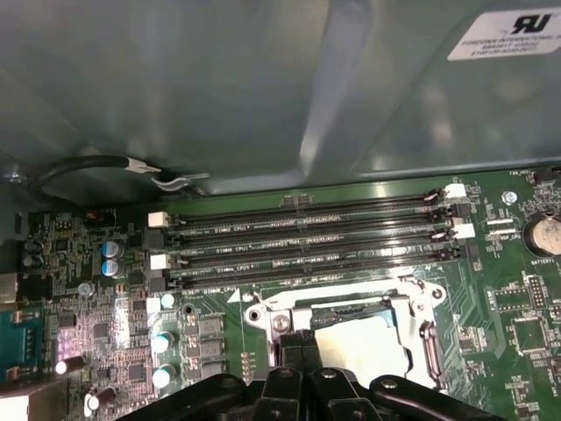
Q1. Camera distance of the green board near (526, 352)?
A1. 6.9 inches

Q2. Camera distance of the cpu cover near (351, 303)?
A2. 6.8 inches

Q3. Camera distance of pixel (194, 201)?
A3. 7.2 inches

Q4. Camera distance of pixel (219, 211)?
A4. 7.2 inches

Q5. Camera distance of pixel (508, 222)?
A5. 7.4 inches

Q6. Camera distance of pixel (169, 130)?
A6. 4.7 inches

